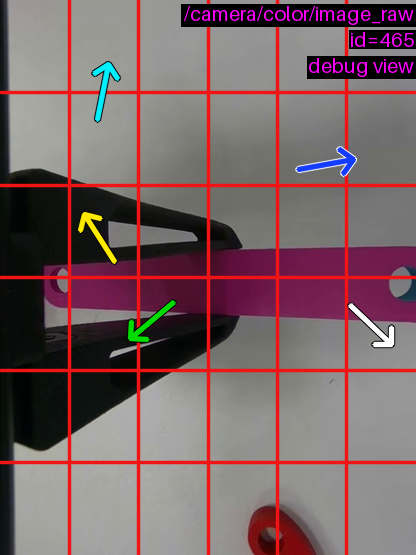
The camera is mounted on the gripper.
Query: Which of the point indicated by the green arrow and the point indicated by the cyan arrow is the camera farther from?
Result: The point indicated by the cyan arrow.
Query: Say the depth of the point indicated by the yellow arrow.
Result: 7.6 cm.
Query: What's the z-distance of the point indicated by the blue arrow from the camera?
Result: 15.5 cm.
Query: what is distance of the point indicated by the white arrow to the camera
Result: 14.9 cm.
